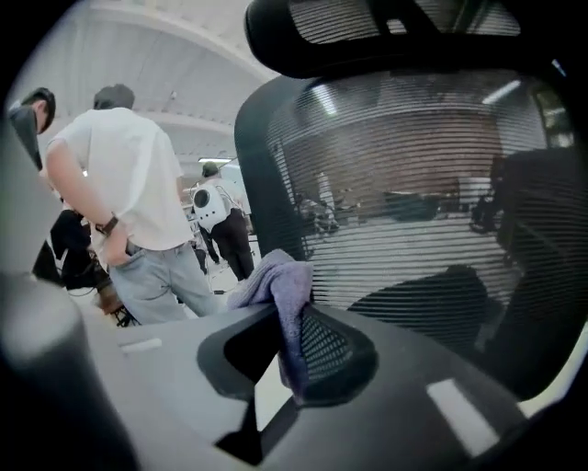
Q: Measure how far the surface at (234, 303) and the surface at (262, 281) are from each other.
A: ~0.032 m.
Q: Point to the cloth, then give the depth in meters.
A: (280, 281), 0.091 m
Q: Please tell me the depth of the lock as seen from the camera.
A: Not in this picture.
